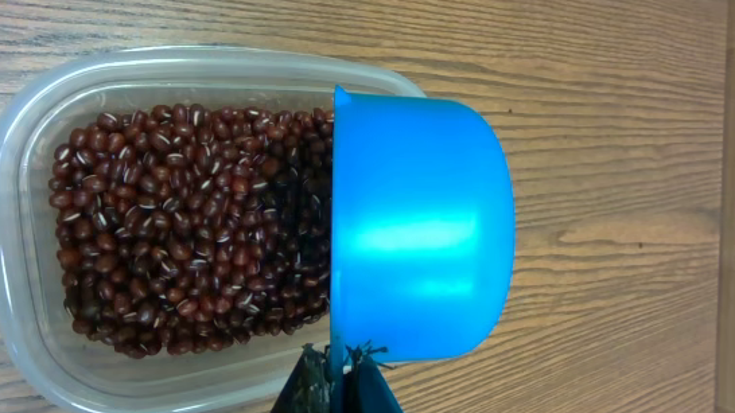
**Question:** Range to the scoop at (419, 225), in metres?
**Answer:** 0.101 m

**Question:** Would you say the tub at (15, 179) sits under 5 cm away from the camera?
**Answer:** No

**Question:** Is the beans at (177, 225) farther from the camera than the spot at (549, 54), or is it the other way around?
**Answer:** The spot at (549, 54)

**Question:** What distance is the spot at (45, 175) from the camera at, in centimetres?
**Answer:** 13.2 cm

